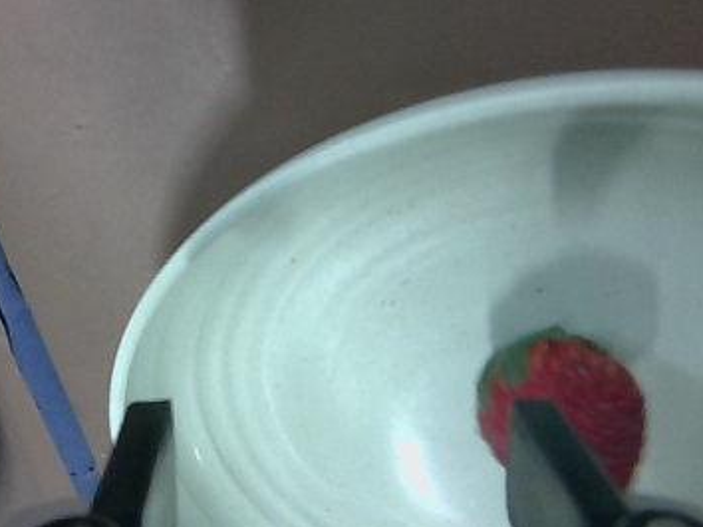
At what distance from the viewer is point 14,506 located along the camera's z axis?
274 mm

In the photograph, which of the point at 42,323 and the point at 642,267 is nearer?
the point at 642,267

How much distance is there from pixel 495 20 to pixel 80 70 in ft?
0.249

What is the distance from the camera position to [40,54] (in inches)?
6.59

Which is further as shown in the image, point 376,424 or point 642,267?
point 376,424

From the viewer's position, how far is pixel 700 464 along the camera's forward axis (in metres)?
0.212

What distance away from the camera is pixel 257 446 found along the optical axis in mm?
221

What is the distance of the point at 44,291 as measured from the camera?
0.210 meters

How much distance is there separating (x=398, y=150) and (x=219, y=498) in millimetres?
113

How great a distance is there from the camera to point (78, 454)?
25.3 cm

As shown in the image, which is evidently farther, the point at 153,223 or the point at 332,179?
the point at 153,223

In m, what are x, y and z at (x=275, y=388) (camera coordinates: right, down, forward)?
(-0.017, 0.028, 0.210)

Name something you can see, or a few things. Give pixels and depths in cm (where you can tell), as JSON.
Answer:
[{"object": "plate", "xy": [300, 339], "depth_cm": 19.9}, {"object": "strawberry", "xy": [564, 408]}]

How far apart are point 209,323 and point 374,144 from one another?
0.214 ft

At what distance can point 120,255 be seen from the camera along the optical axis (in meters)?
0.199

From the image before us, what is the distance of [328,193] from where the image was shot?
16.1cm

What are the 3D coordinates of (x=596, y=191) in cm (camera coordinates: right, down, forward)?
(4.2, -1.2, 16.4)

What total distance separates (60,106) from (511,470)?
10.6 cm
